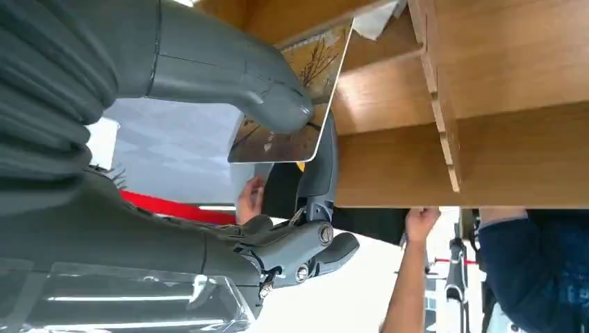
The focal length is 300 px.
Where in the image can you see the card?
(286, 147)

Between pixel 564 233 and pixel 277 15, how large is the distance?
849mm

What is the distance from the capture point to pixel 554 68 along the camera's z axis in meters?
0.16

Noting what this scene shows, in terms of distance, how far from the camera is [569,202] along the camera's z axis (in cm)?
16.0

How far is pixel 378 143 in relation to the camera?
9.30 inches

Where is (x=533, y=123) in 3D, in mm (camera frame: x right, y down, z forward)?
(145, -27, 181)

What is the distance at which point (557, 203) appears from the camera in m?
0.16

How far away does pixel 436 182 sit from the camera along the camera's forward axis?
202 millimetres

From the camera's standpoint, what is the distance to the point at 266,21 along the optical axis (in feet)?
0.54

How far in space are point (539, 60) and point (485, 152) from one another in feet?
0.19

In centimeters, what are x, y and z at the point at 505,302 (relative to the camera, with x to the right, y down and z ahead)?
(51.3, 32.6, 72.5)

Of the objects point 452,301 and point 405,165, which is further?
point 452,301

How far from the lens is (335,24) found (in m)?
0.13

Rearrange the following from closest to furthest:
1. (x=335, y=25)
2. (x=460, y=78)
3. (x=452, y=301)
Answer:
(x=335, y=25)
(x=460, y=78)
(x=452, y=301)

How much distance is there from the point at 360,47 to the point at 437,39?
0.155 feet

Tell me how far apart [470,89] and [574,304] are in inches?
29.68

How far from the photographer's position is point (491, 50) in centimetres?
16.3

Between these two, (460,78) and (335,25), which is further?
(460,78)
